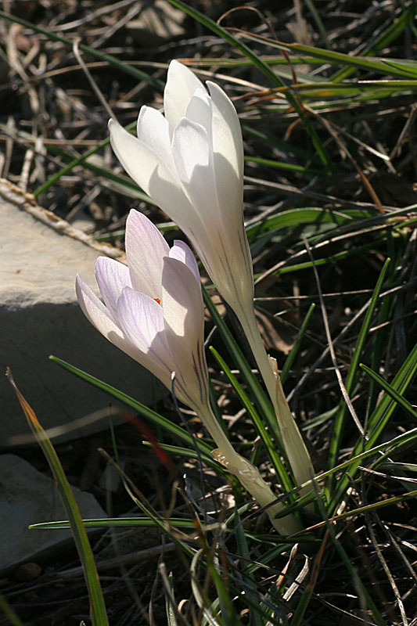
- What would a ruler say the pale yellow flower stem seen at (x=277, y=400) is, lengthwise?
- Around 1.8 in.
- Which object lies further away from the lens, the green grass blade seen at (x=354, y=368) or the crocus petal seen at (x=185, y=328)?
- The green grass blade.
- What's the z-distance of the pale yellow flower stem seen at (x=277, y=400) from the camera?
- Around 9.2 in.
